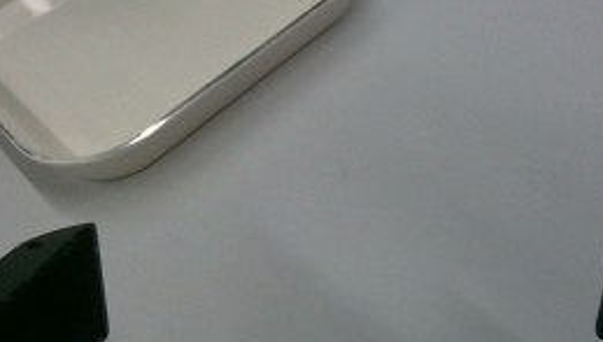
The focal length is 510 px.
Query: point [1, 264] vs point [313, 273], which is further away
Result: Point [313, 273]
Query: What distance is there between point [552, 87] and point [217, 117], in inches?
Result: 4.5 inches
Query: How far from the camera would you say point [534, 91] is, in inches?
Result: 6.7 inches
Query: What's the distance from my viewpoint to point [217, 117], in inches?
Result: 7.1 inches
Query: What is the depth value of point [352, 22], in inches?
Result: 8.0 inches
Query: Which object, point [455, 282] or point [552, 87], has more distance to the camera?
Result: Point [552, 87]
